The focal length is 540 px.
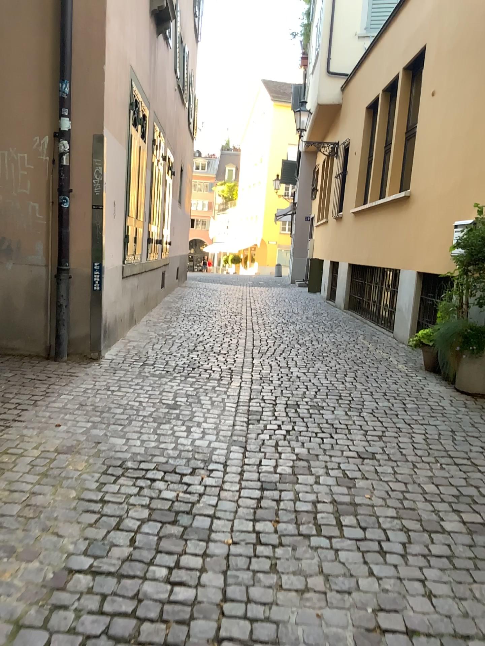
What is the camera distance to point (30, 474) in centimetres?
269

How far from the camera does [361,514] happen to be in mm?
2520

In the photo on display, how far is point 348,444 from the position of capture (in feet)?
11.2

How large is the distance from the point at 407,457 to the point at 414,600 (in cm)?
142

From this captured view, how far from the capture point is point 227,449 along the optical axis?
3236 millimetres

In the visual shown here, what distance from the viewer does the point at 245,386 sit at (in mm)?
4590

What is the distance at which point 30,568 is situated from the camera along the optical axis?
1.96 metres

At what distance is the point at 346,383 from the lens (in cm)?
484

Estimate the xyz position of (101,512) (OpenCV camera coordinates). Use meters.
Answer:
(-0.62, 0.87, 2.39)

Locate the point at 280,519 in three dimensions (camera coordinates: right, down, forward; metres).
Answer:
(0.18, 0.93, 2.44)

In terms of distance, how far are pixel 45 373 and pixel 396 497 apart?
118 inches

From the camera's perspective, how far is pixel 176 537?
2244mm

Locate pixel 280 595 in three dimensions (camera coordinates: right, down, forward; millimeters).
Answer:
(137, 988, 1904)

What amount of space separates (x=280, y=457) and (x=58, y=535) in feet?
4.58

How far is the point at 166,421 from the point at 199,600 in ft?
5.95

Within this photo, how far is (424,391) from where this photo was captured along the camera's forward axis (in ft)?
15.7

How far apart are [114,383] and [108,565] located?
242 cm
